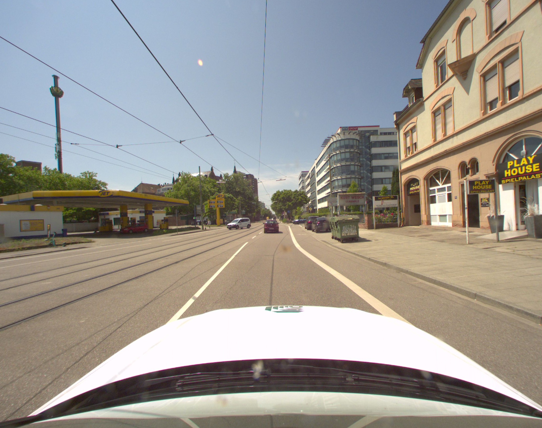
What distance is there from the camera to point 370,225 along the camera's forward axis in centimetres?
2035

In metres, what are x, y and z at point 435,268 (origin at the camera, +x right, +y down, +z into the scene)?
(4.32, 1.41, 5.85)

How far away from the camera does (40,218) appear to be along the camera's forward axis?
26533 mm

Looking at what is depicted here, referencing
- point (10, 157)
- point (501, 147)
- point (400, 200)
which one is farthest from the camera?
point (10, 157)

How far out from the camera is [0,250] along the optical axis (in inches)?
636

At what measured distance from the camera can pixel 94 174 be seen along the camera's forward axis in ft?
228

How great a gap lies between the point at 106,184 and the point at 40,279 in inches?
3031

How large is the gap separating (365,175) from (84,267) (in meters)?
62.1

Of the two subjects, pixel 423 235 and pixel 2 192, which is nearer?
pixel 423 235

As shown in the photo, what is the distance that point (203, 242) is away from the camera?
55.3ft

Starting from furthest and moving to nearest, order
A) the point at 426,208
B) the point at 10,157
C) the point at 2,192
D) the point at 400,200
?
the point at 10,157, the point at 2,192, the point at 400,200, the point at 426,208

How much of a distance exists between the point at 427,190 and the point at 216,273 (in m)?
16.6

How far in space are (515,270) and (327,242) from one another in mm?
8948

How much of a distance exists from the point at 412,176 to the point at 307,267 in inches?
620

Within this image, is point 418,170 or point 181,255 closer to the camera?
point 181,255

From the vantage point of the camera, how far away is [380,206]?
65.7 feet

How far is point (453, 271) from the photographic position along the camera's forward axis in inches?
215

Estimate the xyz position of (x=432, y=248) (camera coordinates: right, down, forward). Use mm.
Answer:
(6287, 1311, 8679)

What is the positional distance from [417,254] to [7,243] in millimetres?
30791

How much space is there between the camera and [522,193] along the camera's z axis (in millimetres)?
9895

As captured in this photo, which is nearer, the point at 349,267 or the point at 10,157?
the point at 349,267

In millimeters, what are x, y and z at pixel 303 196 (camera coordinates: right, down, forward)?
(8811, -4535, 62131)

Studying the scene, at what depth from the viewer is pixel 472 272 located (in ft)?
17.0
